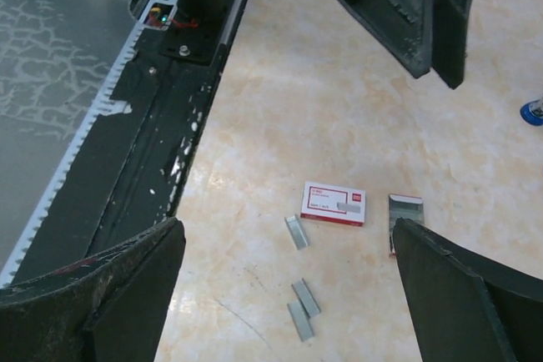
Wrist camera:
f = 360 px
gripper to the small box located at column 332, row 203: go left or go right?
The small box located at column 332, row 203? right.
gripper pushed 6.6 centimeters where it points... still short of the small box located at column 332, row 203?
Yes.
